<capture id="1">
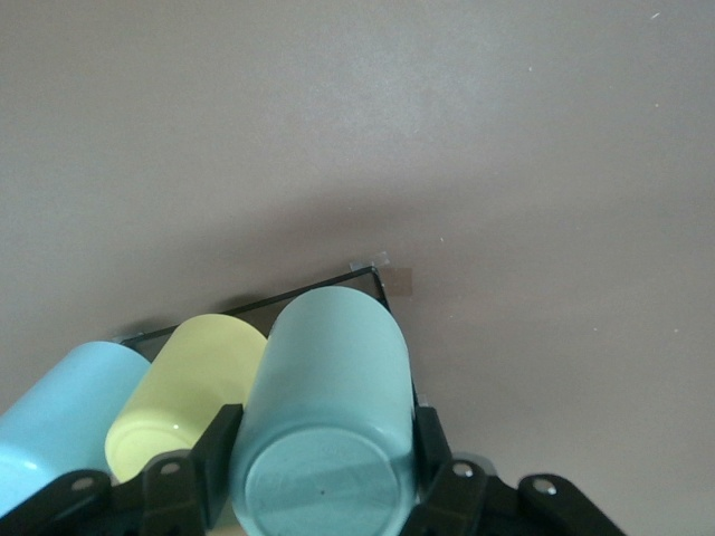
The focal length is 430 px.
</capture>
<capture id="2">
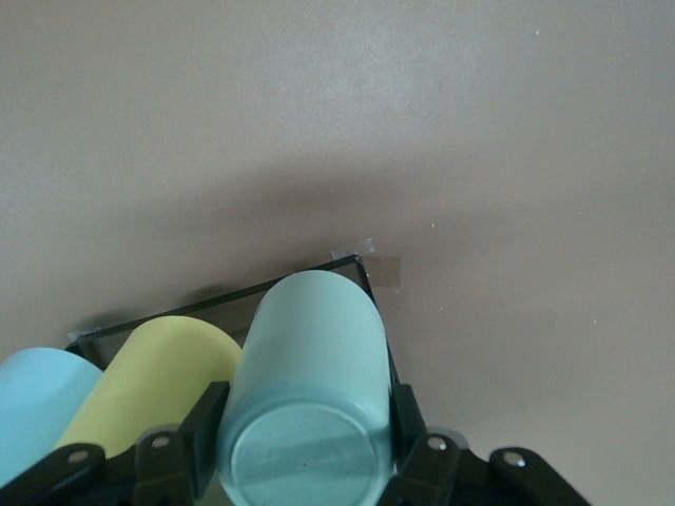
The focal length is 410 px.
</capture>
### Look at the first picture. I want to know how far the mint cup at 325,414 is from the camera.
About 12.7 cm.

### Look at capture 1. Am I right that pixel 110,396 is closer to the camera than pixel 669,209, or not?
Yes.

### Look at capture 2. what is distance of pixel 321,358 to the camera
About 13.5 cm.

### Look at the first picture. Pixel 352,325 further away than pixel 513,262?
No.

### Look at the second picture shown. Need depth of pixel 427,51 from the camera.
About 25.3 cm.

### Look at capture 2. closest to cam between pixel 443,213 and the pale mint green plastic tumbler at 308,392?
The pale mint green plastic tumbler at 308,392.

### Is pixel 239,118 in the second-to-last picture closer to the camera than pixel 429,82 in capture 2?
No.

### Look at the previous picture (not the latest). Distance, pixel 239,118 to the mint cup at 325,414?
About 25.0 cm.

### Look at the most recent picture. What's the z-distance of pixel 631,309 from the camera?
About 30.8 cm.

